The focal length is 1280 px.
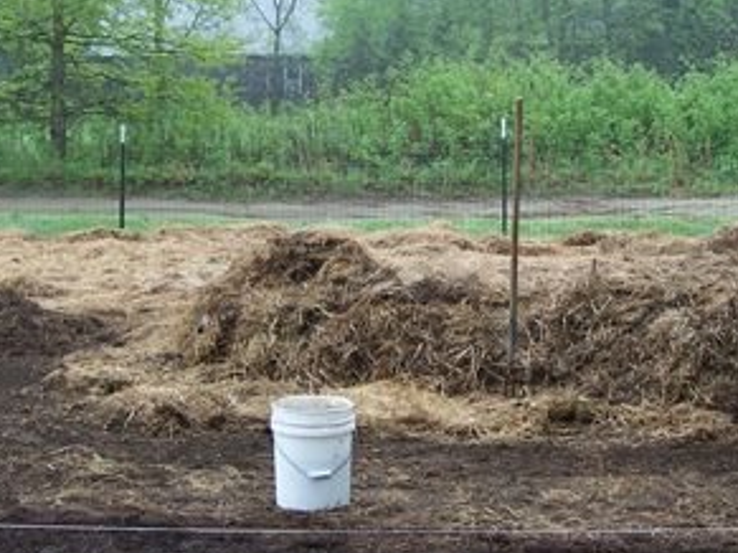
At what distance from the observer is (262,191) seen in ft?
65.7

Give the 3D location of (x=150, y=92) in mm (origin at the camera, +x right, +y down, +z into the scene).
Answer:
(-3507, -2965, 20764)

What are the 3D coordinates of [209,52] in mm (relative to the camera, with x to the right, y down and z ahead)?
(-2562, -3611, 20674)

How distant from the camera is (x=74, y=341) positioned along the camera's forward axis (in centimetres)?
859

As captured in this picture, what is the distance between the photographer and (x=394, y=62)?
32.3 meters

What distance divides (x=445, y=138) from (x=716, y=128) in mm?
4380

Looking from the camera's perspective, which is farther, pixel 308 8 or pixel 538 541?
pixel 308 8

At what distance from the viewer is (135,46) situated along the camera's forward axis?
20.8 metres

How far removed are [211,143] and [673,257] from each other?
11.8 metres

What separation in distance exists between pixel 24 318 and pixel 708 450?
15.5ft

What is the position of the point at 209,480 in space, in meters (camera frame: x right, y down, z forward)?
(-0.71, 0.91, 5.73)

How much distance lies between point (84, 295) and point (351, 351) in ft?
11.7

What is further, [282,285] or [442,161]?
[442,161]

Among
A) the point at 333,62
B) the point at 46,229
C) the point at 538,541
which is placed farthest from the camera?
the point at 333,62

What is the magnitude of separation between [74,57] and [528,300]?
14.9 m

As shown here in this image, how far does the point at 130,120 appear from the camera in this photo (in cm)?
2117

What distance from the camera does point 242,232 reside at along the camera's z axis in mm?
14515

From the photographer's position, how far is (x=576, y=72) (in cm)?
2529

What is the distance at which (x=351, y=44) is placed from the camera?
3330cm

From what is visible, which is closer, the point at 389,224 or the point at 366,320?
the point at 366,320

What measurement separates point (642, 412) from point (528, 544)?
2.08 m

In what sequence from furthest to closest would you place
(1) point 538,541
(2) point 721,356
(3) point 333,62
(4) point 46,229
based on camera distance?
(3) point 333,62 → (4) point 46,229 → (2) point 721,356 → (1) point 538,541

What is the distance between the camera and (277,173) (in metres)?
20.4
